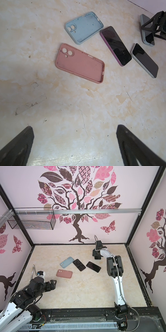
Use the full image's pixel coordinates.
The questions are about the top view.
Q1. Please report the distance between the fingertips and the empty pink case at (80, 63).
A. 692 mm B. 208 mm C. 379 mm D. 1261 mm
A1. B

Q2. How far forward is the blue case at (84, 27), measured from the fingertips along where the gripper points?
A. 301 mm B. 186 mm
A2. A

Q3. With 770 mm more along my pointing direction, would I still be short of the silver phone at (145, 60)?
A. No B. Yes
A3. A

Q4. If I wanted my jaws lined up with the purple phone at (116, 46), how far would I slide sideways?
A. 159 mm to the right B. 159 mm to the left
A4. A

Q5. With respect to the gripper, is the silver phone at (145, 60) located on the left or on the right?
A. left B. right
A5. B

